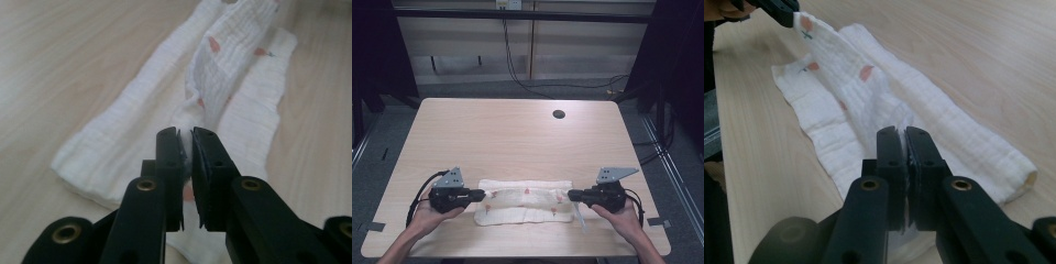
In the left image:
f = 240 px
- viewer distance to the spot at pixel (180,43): 27 centimetres
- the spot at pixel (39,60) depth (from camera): 23 centimetres
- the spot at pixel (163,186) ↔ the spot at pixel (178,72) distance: 18 centimetres
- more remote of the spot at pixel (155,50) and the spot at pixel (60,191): the spot at pixel (155,50)
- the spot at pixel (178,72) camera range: 24 centimetres
